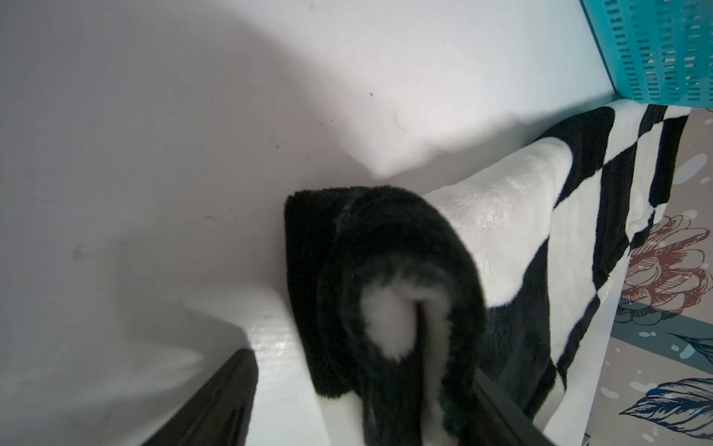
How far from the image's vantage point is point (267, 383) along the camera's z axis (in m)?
0.104

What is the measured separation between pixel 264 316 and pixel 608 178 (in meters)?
0.399

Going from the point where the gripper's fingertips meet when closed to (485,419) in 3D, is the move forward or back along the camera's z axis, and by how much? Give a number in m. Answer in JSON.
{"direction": "back", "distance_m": 0.027}

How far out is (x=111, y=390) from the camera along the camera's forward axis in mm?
76

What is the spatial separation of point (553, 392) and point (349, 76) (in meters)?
0.302

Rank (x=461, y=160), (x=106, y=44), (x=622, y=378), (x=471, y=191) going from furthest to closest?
(x=622, y=378) → (x=461, y=160) → (x=471, y=191) → (x=106, y=44)

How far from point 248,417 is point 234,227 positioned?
0.207 ft

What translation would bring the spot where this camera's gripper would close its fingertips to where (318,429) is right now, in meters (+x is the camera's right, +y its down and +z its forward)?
(-0.018, 0.048, 0.029)

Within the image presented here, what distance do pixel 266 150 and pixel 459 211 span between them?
87 mm

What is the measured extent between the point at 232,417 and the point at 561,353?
314 millimetres

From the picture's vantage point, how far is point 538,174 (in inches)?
5.83

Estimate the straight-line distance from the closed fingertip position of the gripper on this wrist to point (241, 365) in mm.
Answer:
40

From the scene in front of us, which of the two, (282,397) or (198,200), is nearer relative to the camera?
(198,200)

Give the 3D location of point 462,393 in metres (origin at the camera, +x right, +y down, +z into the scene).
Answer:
(0.030, 0.045, 0.069)

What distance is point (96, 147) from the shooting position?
6.6 cm

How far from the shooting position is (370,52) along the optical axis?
4.19 inches

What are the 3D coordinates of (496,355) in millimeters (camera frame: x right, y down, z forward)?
(85, 76, 148)

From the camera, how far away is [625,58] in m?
0.244

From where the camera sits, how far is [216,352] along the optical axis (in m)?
0.091

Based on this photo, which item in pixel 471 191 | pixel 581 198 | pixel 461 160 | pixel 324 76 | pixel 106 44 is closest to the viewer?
pixel 106 44

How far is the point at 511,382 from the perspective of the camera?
179 mm

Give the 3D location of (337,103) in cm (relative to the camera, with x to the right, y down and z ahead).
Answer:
(-0.6, -4.4, 10.2)

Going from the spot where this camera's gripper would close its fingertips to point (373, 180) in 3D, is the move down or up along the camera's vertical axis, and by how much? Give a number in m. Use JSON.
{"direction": "up", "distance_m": 0.068}

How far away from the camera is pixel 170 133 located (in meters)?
0.074

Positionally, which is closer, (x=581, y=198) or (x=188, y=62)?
(x=188, y=62)

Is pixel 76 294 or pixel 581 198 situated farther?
pixel 581 198

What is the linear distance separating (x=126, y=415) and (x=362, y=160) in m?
0.118
